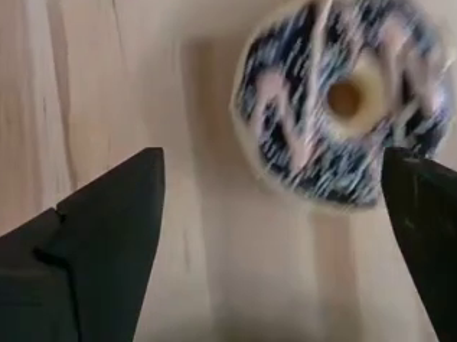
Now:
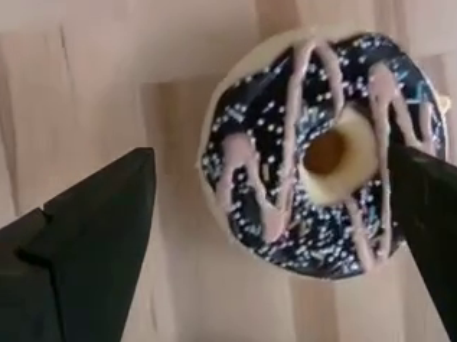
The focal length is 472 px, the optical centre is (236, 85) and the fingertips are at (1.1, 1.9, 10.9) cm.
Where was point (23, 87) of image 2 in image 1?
[78, 40]
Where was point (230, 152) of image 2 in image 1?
[262, 86]
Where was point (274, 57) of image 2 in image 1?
[299, 6]
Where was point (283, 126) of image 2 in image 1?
[308, 65]
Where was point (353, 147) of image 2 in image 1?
[368, 92]
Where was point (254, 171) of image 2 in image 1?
[283, 102]
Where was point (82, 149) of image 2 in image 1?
[128, 96]
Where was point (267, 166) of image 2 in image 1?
[295, 99]
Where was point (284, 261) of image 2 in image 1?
[307, 191]
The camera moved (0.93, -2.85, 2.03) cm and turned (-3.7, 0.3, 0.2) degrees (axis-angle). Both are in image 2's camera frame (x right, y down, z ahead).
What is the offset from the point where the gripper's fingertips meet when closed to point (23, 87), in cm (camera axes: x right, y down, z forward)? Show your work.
Same point in image 1: (78, 40)
Lens distortion: small
Without the rotation = (78, 40) rotated by (3.7, -0.3, -0.2) degrees = (74, 9)
Parallax in y = 9 − 87 = -78 px
Pixels from centre = 9 − 85 = -76 px
Depth = (focal length × move down − pixels from centre × move ahead) / parallax = (472 × (-2.85) − (-76) × 2.03) / (-78) = (-1345.2 − (-154.28)) / (-78) = -1190.92 / (-78) = 15.3 cm
Right of the camera = (x − centre x) × depth / focal length = (23 − 236) × 15.3 / 472 = -6.9 cm
Down from the camera = (y − centre y) × depth / focal length = (87 − 85) × 15.3 / 472 = 0.1 cm
From the fingertips = (right, down, depth) − fingertips = (-6.9, 0.1, 15.3) − (1.1, 1.9, 10.9) = (-8.0, -1.8, 4.4) cm
Between the fingers? no
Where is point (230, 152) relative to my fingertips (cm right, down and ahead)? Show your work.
Same point in image 1: (262, 86)
Lens distortion: small
Without the rotation = (262, 86) rotated by (3.7, -0.3, -0.2) degrees = (260, 55)
Parallax in y = 55 − 152 = -97 px
Pixels from centre = 55 − 85 = -30 px
Depth = (focal length × move down − pixels from centre × move ahead) / parallax = (472 × (-2.85) − (-30) × 2.03) / (-97) = (-1345.2 − (-60.9)) / (-97) = -1284.3 / (-97) = 13.2 cm
Right of the camera = (x − centre x) × depth / focal length = (230 − 236) × 13.2 / 472 = -0.2 cm
Down from the camera = (y − centre y) × depth / focal length = (152 − 85) × 13.2 / 472 = 1.9 cm
From the fingertips = (right, down, depth) − fingertips = (-0.2, 1.9, 13.2) − (1.1, 1.9, 10.9) = (-1.3, 0.0, 2.3) cm
Between the fingers? no
